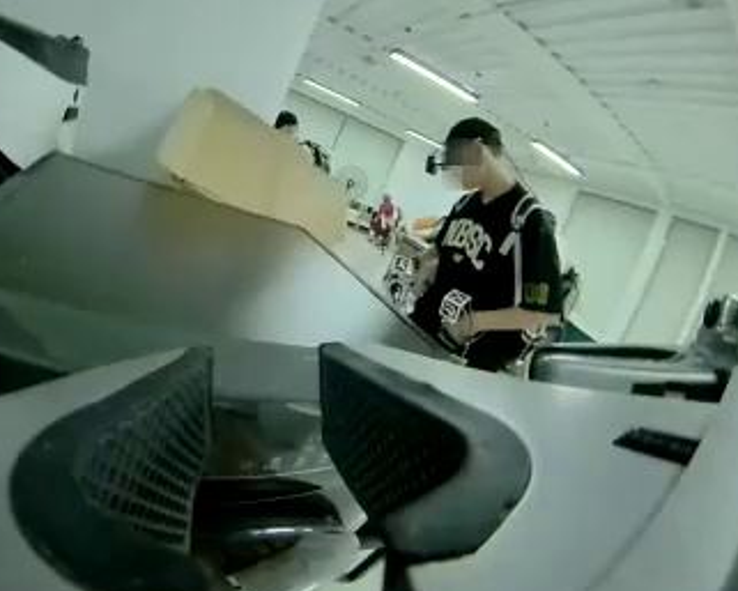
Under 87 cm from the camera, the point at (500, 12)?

no

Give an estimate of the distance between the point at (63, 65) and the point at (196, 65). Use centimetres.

53.4

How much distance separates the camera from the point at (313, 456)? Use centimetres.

33.5

